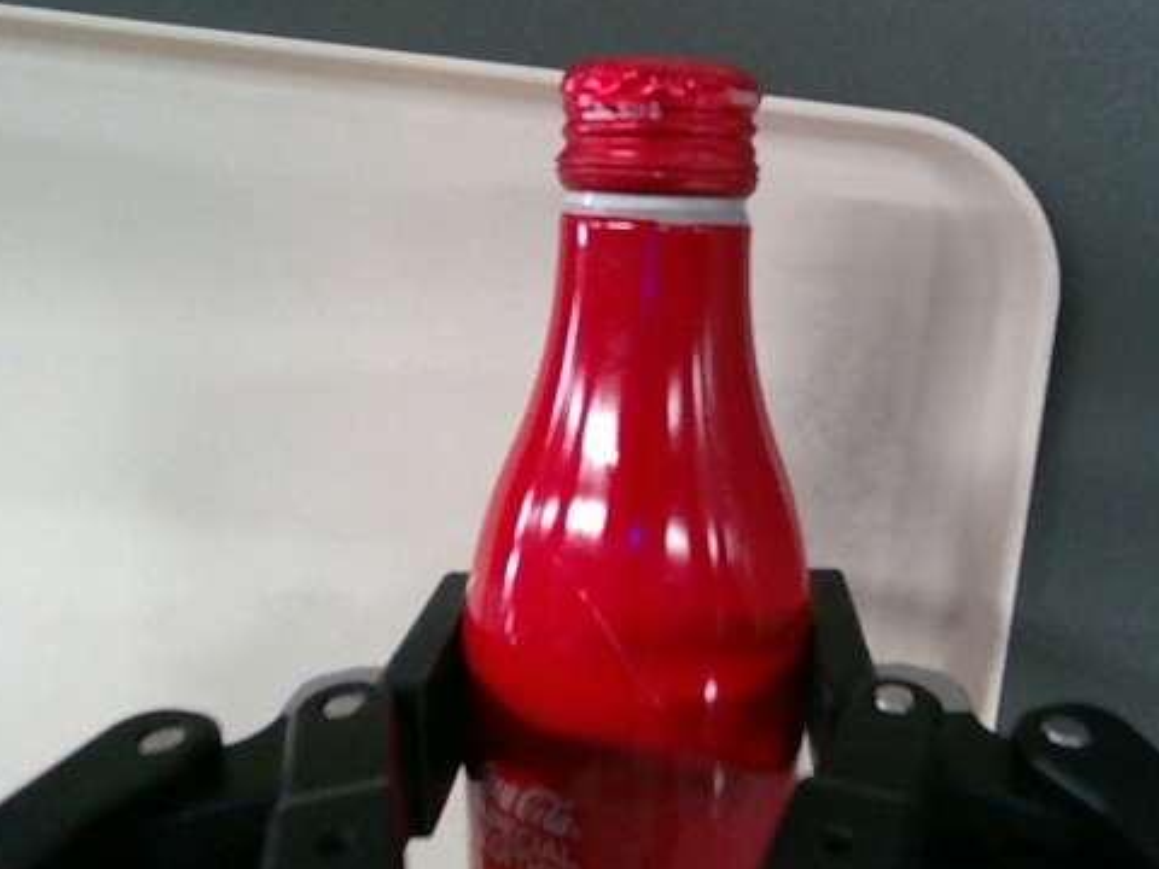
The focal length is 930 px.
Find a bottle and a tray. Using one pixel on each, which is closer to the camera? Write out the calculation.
Bottle: pixel (638, 609), depth ≈ 11.3 cm
Tray: pixel (230, 273), depth ≈ 22.2 cm
Comparison: 11.3 < 22.2
Closer to the camera: bottle
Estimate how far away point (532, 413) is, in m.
0.126
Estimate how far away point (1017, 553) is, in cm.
19.2
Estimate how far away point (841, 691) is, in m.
0.112
